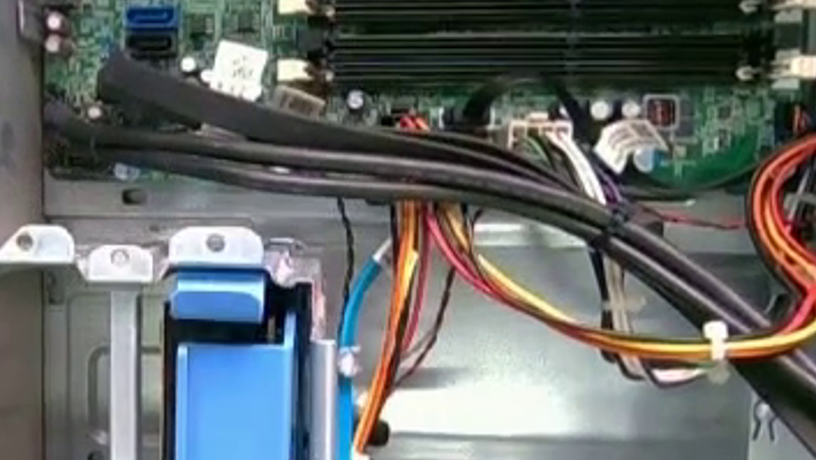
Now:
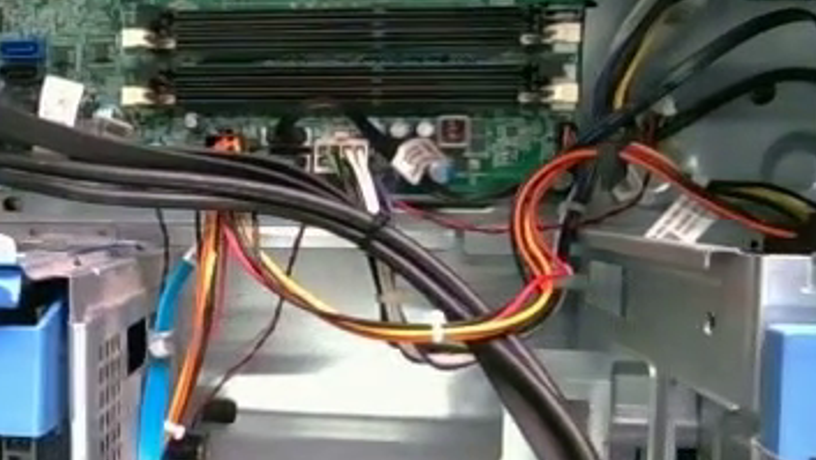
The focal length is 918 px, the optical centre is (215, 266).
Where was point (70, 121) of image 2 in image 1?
[251, 94]
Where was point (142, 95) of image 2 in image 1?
[301, 70]
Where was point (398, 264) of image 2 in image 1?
[643, 266]
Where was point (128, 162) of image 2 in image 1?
[320, 144]
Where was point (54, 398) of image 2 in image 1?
[296, 433]
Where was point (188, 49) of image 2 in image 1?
[347, 18]
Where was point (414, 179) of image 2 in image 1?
[618, 167]
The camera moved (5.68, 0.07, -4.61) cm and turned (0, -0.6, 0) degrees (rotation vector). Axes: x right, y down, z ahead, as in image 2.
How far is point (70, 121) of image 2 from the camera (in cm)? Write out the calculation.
Match in image 1: (251, 94)
Lens distortion: small
With the camera's turn undone = (251, 94) rotated by (0, 0.6, 0) degrees = (261, 94)
Disparity in x = 261 − 70 = 191 px
Pixels from centre = 261 − 215 = 46 px
Depth = (focal length × move right − pixels from centre × move ahead) ÷ disparity = (918 × 5.68 − 46 × (-4.61)) ÷ 191 = (5214.24 − (-212.06)) ÷ 191 = 5426.3 ÷ 191 = 28.4 cm
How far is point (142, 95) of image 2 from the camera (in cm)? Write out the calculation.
Match in image 1: (301, 70)
Lens distortion: small
With the camera's turn undone = (301, 70) rotated by (0, 0.6, 0) degrees = (311, 70)
Disparity in x = 311 − 142 = 169 px
Pixels from centre = 311 − 215 = 96 px
Depth = (focal length × move right − pixels from centre × move ahead) ÷ disparity = (918 × 5.68 − 96 × (-4.61)) ÷ 169 = (5214.24 − (-442.56)) ÷ 169 = 5656.8 ÷ 169 = 33.5 cm
